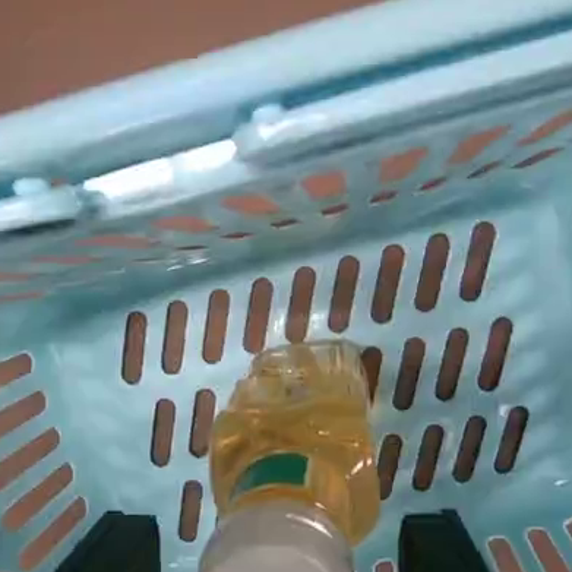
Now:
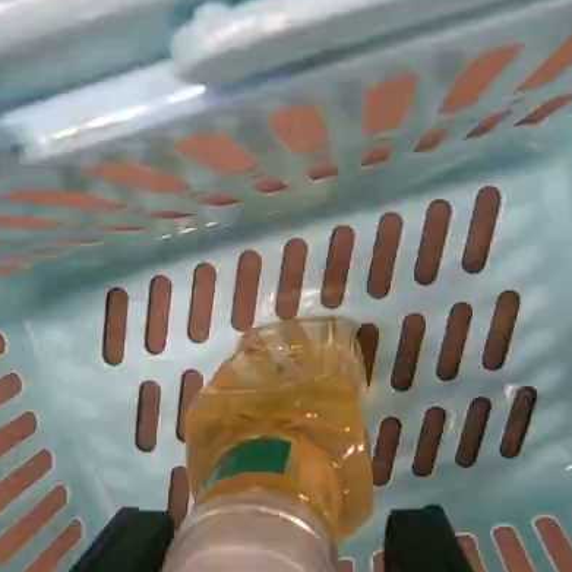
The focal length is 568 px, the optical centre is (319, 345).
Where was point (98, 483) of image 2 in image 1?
[114, 495]
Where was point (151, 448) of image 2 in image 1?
[165, 463]
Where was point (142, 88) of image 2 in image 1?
[204, 164]
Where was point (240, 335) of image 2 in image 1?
[252, 357]
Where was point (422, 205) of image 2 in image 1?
[423, 238]
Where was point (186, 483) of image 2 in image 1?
[200, 495]
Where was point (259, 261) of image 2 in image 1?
[271, 287]
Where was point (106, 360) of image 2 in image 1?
[124, 379]
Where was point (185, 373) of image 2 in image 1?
[198, 392]
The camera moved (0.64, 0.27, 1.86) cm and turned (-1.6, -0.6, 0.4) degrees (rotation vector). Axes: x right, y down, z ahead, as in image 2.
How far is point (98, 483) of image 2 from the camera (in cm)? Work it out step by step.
Match in image 1: (114, 495)
Lens distortion: small
With the camera's turn undone = (114, 495) rotated by (1.6, 0.6, -0.4) degrees = (123, 479)
Disparity in x = 123 − 98 = 25 px
Pixels from centre = 123 − 319 = -196 px
Depth = (focal length × move right − pixels from centre × move ahead) ÷ disparity = (568 × 0.64 − (-196) × 1.86) ÷ 25 = (363.52 − (-364.56)) ÷ 25 = 728.08 ÷ 25 = 29.1 cm
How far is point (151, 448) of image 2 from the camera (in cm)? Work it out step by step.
Match in image 1: (165, 463)
Lens distortion: small
With the camera's turn undone = (165, 463) rotated by (1.6, 0.6, -0.4) degrees = (173, 447)
Disparity in x = 173 − 151 = 22 px
Pixels from centre = 173 − 319 = -146 px
Depth = (focal length × move right − pixels from centre × move ahead) ÷ disparity = (568 × 0.64 − (-146) × 1.86) ÷ 22 = (363.52 − (-271.56)) ÷ 22 = 635.08 ÷ 22 = 28.9 cm
